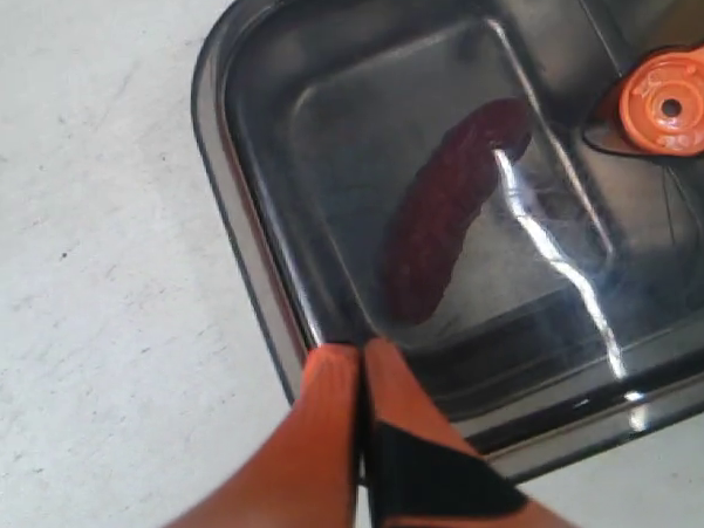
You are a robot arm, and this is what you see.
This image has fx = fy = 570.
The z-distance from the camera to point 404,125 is 230 mm.
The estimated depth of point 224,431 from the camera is 224 mm.
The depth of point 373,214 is 227 mm.
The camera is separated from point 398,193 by 227 mm.
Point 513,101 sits 218 mm from the camera.
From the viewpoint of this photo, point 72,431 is 225 mm away.
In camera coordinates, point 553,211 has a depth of 228 mm.
